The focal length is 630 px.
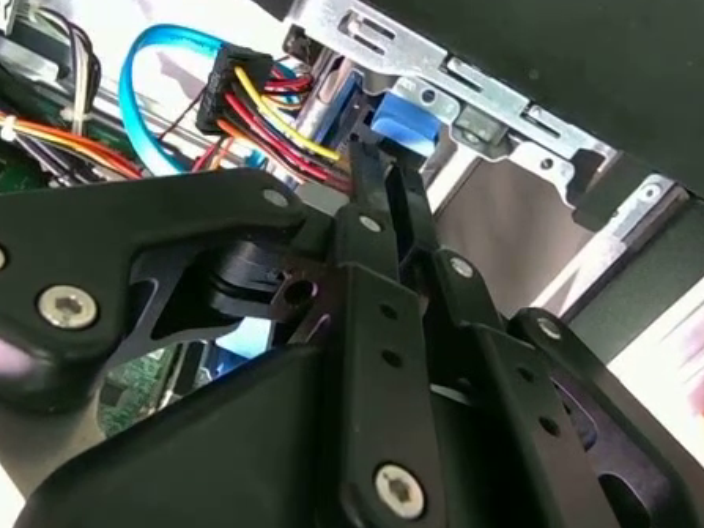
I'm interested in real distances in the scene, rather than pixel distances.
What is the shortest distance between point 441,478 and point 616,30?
10.0 cm

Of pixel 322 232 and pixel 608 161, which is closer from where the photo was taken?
pixel 322 232

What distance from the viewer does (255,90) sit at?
15.5 cm

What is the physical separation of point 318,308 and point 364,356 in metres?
0.02

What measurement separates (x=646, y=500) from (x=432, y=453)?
0.153ft

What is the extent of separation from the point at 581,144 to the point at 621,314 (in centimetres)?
5.0

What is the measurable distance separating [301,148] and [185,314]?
0.217 ft

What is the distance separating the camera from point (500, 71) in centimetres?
13.1

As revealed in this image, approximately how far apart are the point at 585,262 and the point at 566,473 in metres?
0.10

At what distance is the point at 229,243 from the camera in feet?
0.34

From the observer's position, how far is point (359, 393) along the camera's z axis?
2.95 inches

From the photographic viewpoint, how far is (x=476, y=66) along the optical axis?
13.2 cm

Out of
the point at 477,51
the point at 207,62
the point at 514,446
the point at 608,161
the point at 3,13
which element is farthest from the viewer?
the point at 207,62

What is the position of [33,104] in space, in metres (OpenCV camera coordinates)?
(-0.123, -0.061, 0.232)

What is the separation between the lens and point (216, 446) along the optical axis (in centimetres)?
6.8

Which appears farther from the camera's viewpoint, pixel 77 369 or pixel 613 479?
pixel 613 479

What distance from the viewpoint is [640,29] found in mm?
125

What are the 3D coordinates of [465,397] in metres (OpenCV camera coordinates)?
(0.017, 0.020, 0.096)

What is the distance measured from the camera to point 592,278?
167mm

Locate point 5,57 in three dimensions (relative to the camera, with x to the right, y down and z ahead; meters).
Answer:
(-0.172, -0.103, 0.297)

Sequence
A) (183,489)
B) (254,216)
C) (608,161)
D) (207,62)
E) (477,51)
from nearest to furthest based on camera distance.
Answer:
(183,489)
(254,216)
(477,51)
(608,161)
(207,62)

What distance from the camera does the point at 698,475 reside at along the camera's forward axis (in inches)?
3.80

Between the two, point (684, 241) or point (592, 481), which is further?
point (684, 241)
